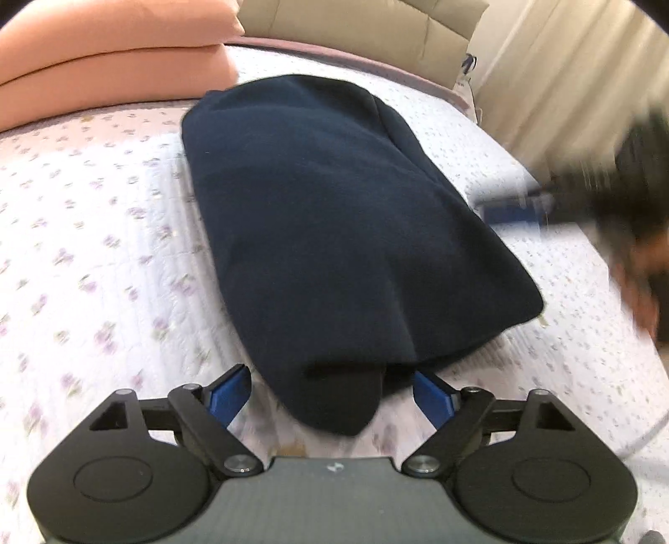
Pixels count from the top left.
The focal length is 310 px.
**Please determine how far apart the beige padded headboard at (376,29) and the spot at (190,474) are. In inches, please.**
Around 51 inches

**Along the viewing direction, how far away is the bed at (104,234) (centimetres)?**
Around 19 centimetres

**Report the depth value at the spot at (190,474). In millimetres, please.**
Around 52 millimetres

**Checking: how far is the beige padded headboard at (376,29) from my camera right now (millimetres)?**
Around 830 millimetres

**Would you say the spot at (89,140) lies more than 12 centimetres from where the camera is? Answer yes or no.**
Yes

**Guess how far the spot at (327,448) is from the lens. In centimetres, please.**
Around 16 centimetres

